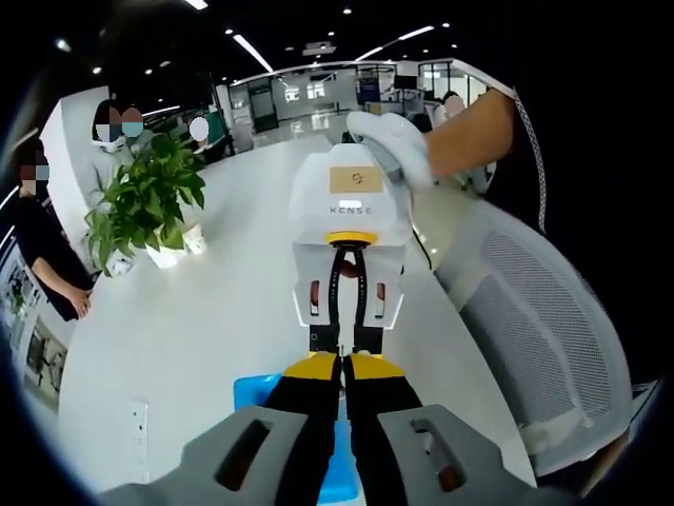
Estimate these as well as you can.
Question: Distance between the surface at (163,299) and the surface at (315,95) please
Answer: 556.6 centimeters

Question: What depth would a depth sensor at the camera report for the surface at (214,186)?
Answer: 91.8 centimeters

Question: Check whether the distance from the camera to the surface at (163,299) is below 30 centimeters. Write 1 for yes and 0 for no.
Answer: 0

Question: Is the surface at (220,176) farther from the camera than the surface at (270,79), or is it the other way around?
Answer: the surface at (270,79)

